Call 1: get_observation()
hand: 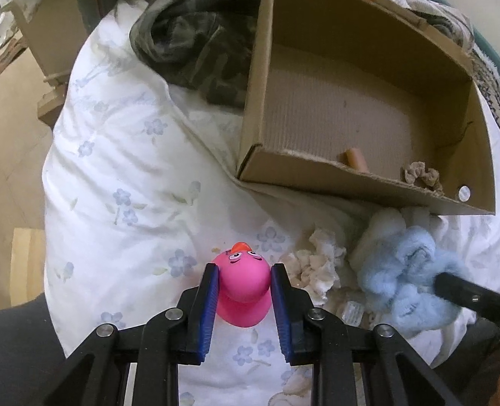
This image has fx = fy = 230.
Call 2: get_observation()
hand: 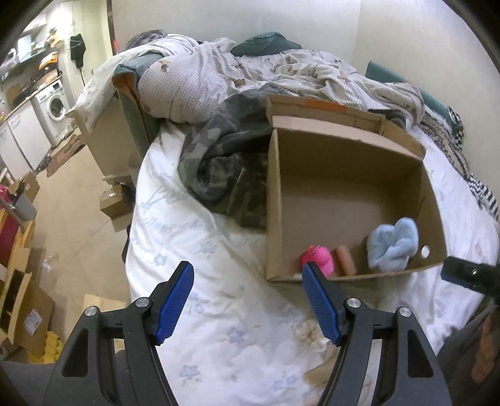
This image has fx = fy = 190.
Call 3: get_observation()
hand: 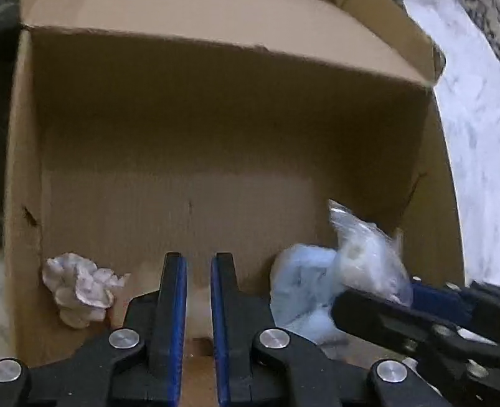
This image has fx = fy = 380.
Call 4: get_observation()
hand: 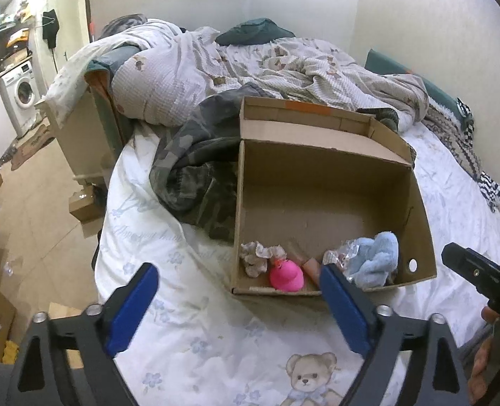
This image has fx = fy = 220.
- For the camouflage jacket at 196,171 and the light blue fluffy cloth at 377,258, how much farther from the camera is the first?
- 11.7 cm farther.
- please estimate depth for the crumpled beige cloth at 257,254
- The depth is 27.2 cm.
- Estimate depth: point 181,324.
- It's roughly 23.4 cm from the lens.
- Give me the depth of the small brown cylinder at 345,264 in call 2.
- About 25.1 cm.
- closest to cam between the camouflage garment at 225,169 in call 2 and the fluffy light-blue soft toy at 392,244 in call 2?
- Going with the fluffy light-blue soft toy.
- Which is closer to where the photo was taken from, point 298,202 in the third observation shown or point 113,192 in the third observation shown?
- Looks like point 113,192 in the third observation shown.
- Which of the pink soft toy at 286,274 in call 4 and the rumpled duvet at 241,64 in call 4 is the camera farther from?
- That would be the rumpled duvet.
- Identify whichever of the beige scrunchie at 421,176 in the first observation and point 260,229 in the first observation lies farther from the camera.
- The beige scrunchie at 421,176 in the first observation, it's more distant.
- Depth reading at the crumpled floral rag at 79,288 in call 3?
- Depth: 19.6 cm.
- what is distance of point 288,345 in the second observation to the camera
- The camera is 19.4 cm from point 288,345 in the second observation.
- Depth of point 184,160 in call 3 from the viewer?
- 27.9 cm or so.
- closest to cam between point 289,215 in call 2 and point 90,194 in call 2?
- Point 289,215 in call 2 is closest.
